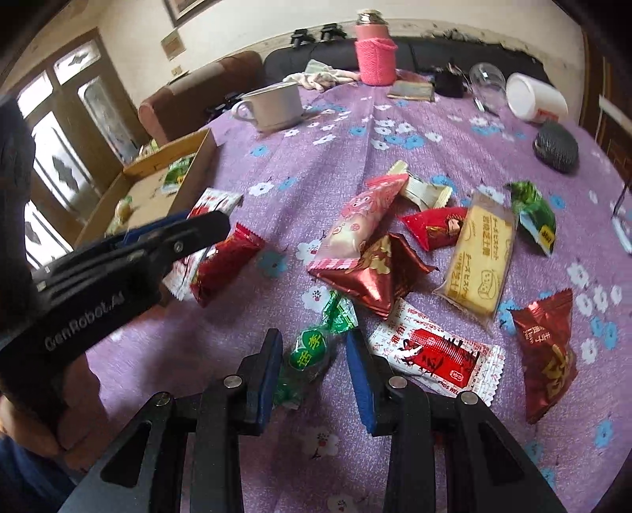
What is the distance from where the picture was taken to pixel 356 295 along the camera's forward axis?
4.78 inches

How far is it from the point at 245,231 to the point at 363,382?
13.8 centimetres

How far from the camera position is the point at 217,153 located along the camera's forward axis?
318 millimetres

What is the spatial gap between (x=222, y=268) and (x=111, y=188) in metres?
0.353

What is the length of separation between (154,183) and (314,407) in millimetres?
396

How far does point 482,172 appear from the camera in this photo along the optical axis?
17.5 centimetres

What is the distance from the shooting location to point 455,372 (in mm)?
92

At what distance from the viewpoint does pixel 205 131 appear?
314mm

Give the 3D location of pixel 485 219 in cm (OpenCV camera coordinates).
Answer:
(11.1, -3.4, 12.4)

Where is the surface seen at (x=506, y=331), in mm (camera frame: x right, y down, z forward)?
(112, 34, 104)

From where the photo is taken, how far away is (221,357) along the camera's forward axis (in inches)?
5.44

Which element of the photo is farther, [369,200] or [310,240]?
[310,240]

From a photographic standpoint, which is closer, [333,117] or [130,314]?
[130,314]

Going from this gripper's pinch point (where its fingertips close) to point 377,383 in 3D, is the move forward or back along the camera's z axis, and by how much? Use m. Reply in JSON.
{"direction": "back", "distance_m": 0.052}

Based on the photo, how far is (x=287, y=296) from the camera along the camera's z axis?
0.153 meters

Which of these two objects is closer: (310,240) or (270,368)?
(270,368)

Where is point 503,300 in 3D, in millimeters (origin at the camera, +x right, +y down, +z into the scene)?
(116, 17, 112)

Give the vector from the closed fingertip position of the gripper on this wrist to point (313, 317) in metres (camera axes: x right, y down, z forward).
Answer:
(0.000, -0.010, 0.012)

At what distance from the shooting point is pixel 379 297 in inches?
4.43

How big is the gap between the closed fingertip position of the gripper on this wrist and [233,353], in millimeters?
52

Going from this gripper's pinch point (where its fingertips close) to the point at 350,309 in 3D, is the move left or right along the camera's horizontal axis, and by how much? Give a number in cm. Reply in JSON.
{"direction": "right", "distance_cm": 1.9}

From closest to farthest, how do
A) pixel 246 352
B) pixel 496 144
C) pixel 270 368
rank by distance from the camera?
pixel 270 368
pixel 246 352
pixel 496 144

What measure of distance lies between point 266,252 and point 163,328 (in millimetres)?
103

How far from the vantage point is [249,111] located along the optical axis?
276 millimetres

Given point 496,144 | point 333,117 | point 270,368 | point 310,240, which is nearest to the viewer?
point 270,368

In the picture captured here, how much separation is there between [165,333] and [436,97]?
511 mm

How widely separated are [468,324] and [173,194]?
34.1 centimetres
